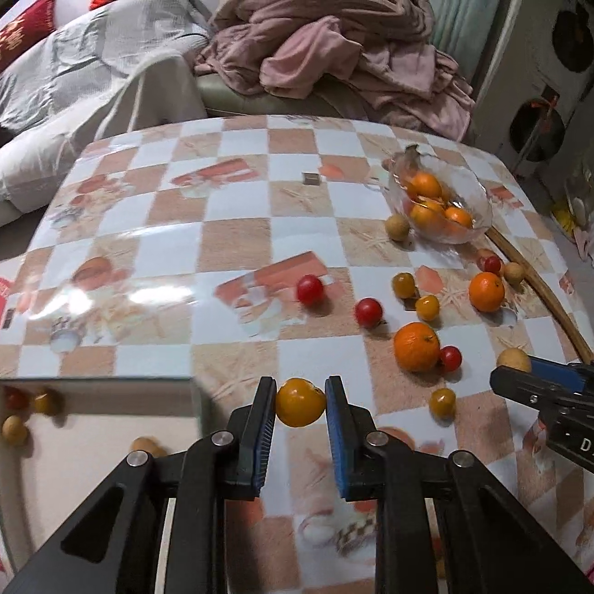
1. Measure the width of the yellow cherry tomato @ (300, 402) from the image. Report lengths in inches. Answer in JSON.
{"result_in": 0.8}
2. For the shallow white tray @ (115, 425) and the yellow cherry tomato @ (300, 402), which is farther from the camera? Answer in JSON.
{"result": "shallow white tray"}
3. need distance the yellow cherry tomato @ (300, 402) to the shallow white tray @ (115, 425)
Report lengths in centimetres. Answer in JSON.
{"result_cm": 15.2}
